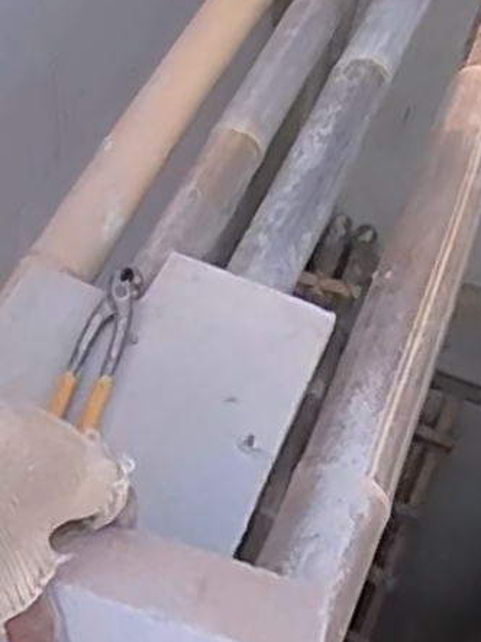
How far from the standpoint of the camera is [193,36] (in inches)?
38.23

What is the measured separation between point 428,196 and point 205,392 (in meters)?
0.285

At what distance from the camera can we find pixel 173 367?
0.728m

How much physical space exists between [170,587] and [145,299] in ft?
1.170

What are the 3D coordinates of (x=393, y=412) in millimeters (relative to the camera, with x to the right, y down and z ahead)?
(109, 64, 704)

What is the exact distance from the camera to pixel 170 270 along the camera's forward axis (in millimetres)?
793

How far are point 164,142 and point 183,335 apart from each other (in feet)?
0.809

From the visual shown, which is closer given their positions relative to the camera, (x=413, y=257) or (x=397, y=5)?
(x=413, y=257)

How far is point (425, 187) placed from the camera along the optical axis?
85.8 centimetres

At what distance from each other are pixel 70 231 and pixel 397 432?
12.67 inches

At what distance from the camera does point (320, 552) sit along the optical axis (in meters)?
0.641

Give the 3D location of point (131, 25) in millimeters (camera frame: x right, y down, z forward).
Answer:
(-175, -480, 1465)

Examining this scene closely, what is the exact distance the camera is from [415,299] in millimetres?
765

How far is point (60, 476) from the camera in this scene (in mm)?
434

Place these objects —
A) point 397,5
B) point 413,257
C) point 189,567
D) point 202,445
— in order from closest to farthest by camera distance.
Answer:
1. point 189,567
2. point 202,445
3. point 413,257
4. point 397,5

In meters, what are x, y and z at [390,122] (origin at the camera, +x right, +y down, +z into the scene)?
(0.361, -0.481, 2.269)

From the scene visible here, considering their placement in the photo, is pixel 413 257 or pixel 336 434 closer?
pixel 336 434

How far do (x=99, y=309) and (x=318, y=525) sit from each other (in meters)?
0.238

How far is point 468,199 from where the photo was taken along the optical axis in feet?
2.758

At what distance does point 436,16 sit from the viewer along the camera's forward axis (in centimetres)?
205.4

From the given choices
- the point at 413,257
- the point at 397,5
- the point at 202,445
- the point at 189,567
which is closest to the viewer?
the point at 189,567

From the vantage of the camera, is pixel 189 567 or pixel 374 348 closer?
pixel 189 567

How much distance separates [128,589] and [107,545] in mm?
41
